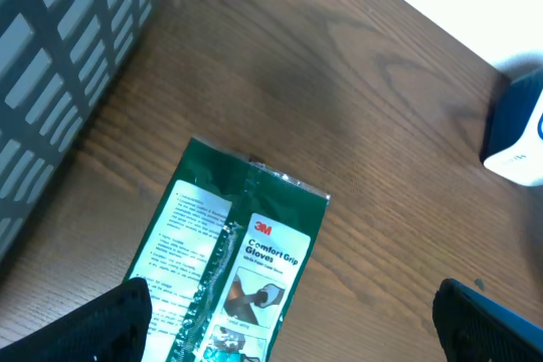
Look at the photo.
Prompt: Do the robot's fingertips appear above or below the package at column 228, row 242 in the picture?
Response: below

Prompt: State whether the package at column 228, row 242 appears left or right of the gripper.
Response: left

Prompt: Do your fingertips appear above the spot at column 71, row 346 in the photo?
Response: yes

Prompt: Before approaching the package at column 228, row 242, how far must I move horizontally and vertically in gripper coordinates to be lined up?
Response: left by 50 mm and down by 92 mm

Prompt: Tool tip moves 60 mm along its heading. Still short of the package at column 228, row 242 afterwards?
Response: yes

